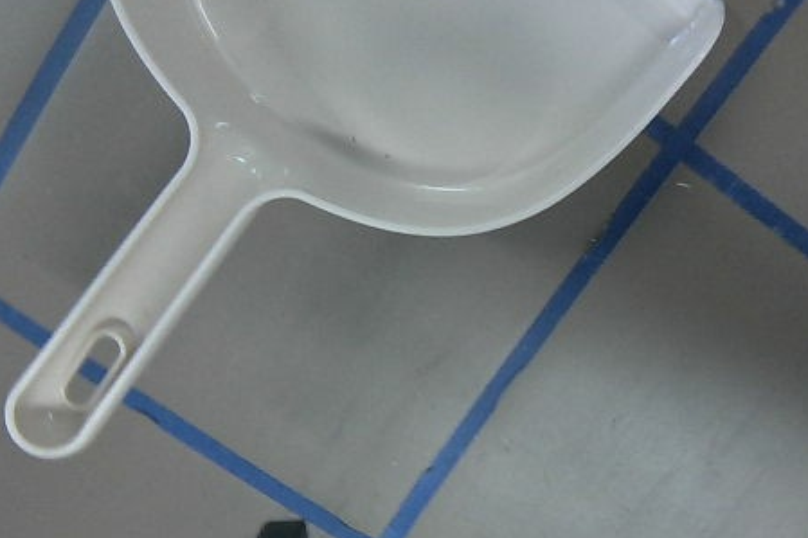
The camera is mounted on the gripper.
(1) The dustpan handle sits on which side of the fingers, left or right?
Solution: Left
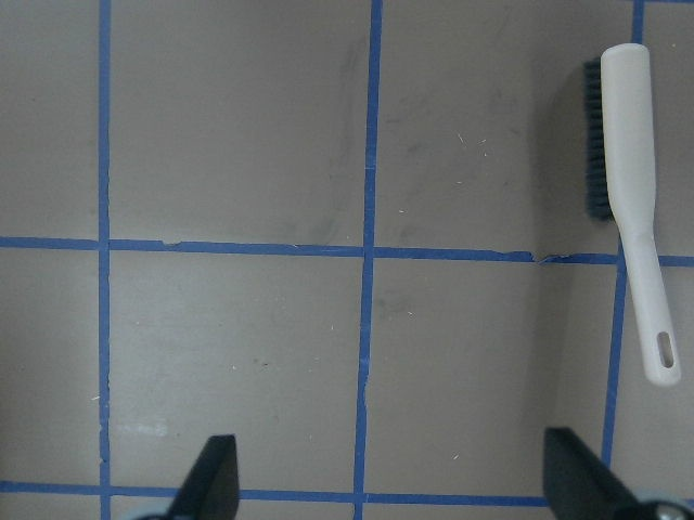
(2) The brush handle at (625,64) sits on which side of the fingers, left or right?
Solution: Right
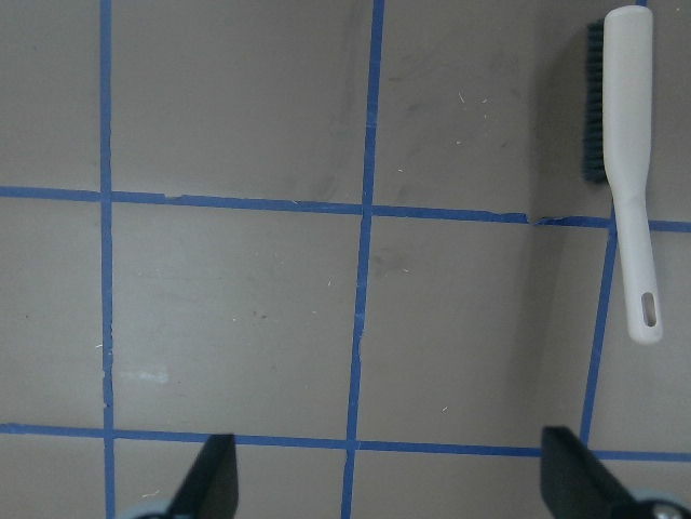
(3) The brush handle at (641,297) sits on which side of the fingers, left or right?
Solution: Right
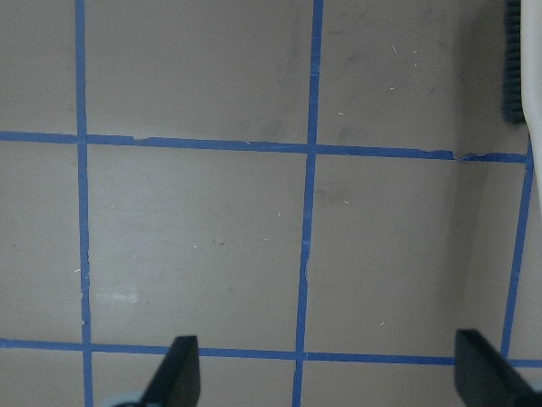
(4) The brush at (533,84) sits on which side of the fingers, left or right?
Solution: Right
